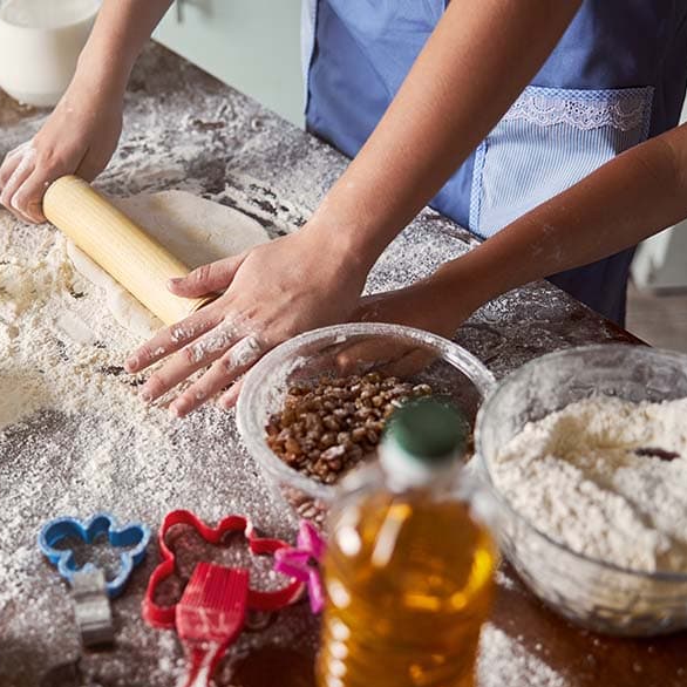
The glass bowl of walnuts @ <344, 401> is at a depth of 0.964 m.
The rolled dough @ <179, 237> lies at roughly 1.211 m from the camera.
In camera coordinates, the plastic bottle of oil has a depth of 0.713 m.
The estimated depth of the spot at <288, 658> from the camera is 0.852 m.
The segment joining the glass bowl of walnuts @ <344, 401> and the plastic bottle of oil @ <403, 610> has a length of 0.273 m.
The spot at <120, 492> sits 0.967 m from the camera.
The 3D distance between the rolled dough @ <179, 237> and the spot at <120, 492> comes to 0.325 m.
